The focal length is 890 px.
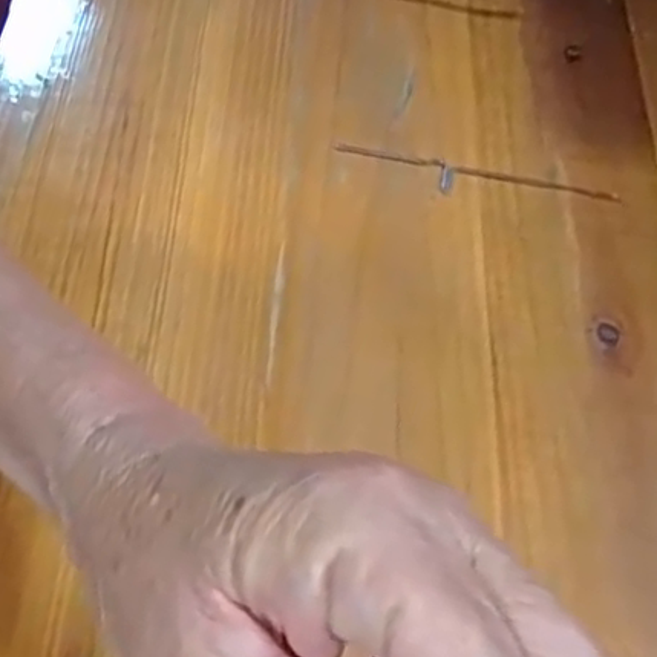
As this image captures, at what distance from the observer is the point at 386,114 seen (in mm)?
396

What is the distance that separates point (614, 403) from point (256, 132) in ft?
0.59

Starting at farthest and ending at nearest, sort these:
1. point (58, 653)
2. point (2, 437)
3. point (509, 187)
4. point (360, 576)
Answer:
point (509, 187) > point (58, 653) > point (2, 437) > point (360, 576)

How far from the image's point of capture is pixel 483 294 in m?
0.37

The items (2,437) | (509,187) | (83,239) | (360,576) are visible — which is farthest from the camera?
(509,187)

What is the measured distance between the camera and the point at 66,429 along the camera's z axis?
8.37 inches

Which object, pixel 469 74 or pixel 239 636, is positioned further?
pixel 469 74

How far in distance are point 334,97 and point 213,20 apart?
7.4 cm

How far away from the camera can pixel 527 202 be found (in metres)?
0.39

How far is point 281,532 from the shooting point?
16.2cm

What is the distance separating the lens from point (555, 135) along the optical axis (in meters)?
0.41

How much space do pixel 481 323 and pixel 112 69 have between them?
0.20m

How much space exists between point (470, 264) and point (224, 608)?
23.5 cm

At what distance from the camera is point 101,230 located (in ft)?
1.16

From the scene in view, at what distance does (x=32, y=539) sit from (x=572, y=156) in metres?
0.28

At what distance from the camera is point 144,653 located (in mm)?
169

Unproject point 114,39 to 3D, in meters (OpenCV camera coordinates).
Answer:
(-0.102, -0.138, 0.404)

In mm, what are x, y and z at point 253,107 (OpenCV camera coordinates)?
(-33, -99, 387)

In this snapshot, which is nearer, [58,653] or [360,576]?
[360,576]

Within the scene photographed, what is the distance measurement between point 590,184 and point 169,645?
0.973 feet

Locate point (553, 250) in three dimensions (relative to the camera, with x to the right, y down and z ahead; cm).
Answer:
(9.3, -3.3, 37.9)

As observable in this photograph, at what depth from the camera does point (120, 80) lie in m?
0.39

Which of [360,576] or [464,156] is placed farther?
[464,156]
